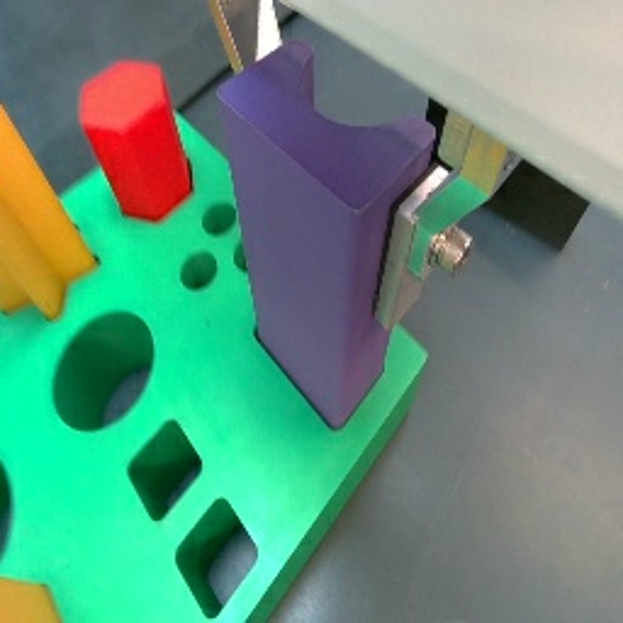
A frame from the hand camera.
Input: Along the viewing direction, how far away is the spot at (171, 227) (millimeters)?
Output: 238
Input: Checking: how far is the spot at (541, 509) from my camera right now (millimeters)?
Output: 206
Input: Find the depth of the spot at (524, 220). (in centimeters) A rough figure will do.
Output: 28
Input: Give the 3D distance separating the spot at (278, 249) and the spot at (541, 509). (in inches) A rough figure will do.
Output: 7
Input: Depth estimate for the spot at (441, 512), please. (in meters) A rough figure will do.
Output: 0.21
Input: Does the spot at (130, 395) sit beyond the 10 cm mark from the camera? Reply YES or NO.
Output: YES
